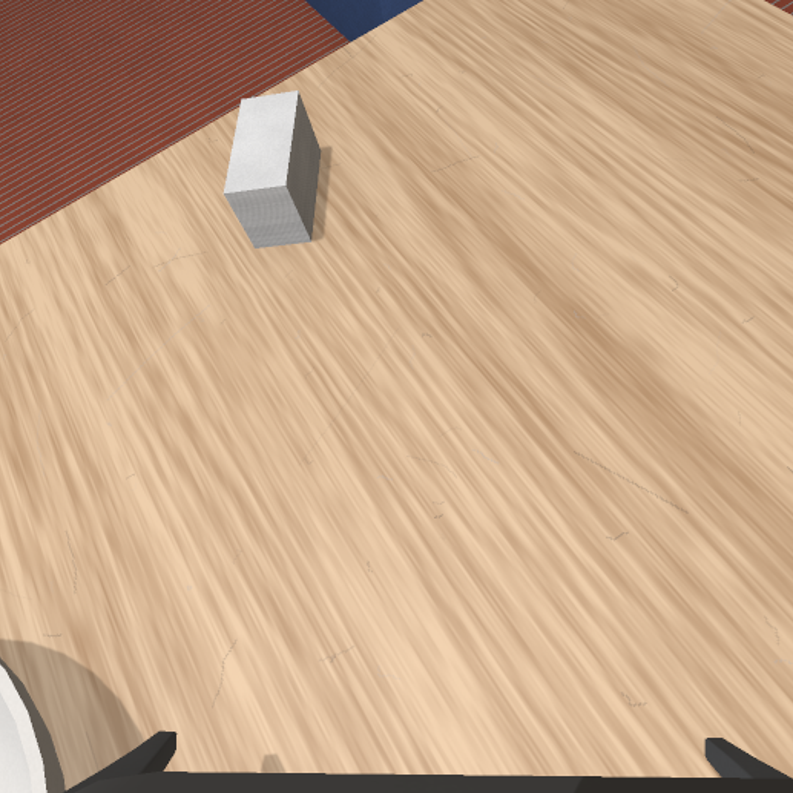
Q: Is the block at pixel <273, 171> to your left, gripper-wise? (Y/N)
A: Y
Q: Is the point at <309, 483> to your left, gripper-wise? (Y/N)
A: Y
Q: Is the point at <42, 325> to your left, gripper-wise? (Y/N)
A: Y
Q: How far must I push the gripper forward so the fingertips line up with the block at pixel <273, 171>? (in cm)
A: About 8.4 centimetres along the axis.
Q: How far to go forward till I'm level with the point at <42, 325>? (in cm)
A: About 11.1 centimetres, forward only.
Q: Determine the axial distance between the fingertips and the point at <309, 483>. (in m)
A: The point at <309, 483> is 0.062 metres ahead.
